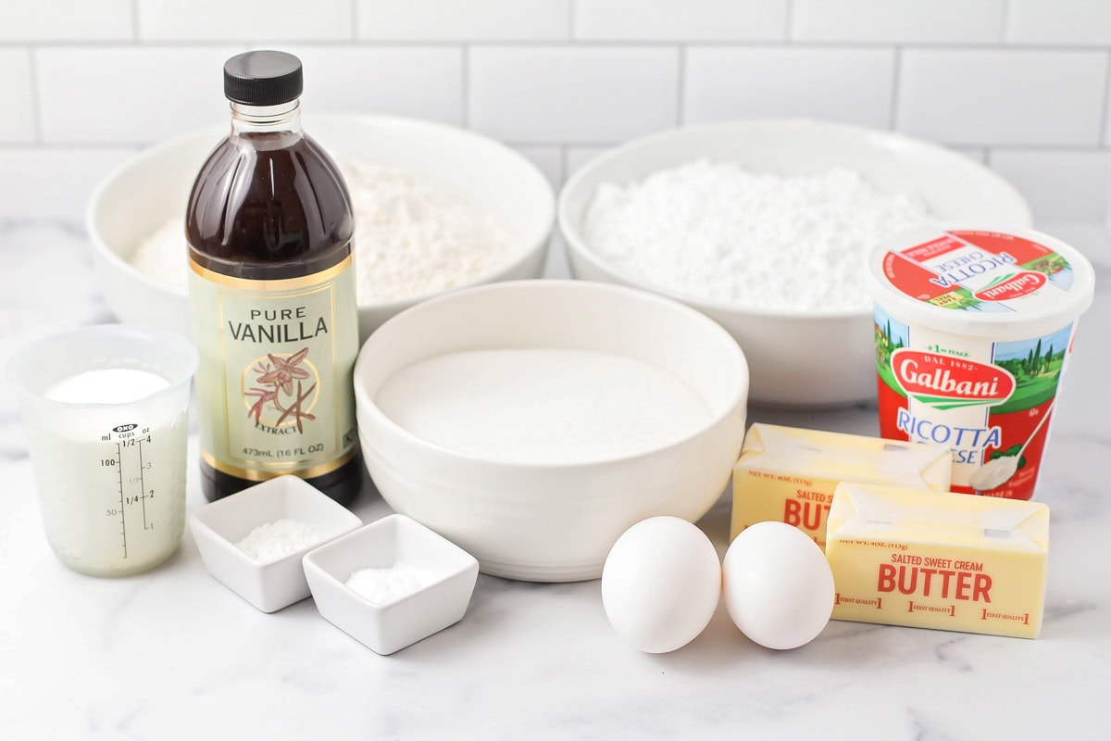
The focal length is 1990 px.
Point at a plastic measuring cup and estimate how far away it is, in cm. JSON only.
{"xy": [107, 446], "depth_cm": 75.8}
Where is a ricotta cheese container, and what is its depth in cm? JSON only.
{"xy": [976, 345], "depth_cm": 78.9}
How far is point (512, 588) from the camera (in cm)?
79.2
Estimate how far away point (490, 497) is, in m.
0.762
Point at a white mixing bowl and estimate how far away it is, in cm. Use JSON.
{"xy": [794, 150], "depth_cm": 102.0}
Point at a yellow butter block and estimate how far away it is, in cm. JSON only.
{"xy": [817, 471], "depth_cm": 79.4}
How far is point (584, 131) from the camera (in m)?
1.061
